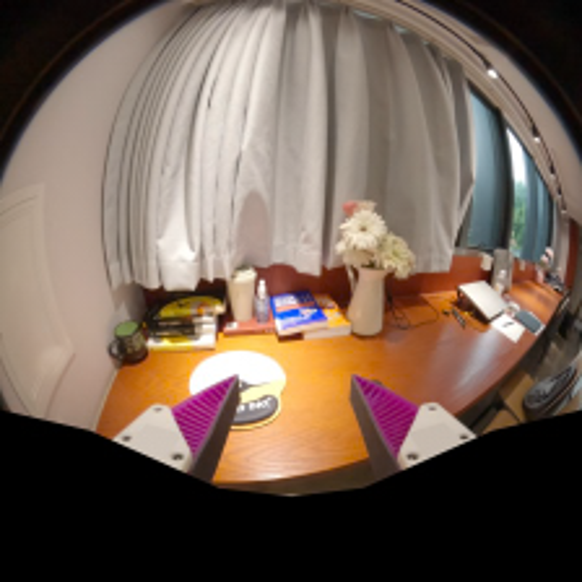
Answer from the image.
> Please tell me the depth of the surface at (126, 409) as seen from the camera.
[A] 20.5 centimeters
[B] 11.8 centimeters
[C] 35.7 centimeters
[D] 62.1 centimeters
[C] 35.7 centimeters
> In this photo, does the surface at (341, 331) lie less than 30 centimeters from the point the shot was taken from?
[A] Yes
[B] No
[B] No
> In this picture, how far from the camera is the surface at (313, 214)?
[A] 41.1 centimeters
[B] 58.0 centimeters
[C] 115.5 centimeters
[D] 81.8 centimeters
[B] 58.0 centimeters
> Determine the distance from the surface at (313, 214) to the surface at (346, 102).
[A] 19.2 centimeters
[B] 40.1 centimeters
[B] 40.1 centimeters
